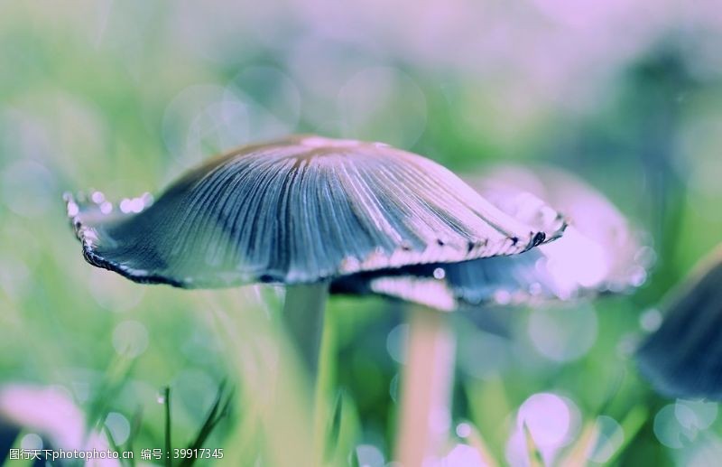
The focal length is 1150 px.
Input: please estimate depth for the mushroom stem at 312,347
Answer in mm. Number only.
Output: 100
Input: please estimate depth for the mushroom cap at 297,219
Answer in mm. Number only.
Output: 87
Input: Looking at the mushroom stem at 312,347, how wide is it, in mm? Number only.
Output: 3
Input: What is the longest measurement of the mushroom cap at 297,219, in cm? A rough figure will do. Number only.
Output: 4
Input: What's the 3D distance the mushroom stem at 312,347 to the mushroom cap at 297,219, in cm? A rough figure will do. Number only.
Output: 2
